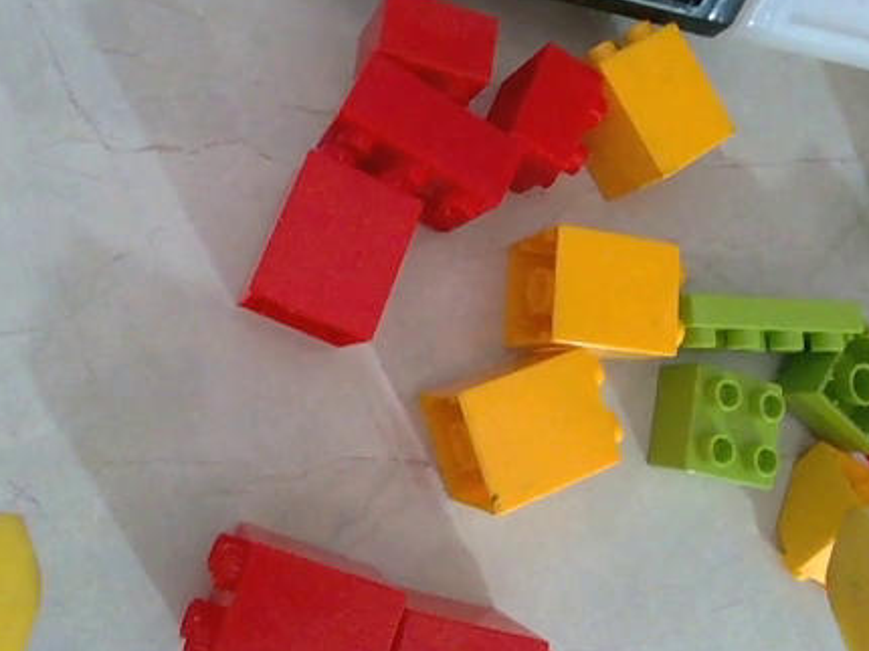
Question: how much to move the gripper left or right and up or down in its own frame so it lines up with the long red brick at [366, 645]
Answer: left 14 mm and down 84 mm

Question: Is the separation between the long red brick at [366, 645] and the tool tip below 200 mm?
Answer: yes

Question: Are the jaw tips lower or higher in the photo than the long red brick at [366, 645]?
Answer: higher

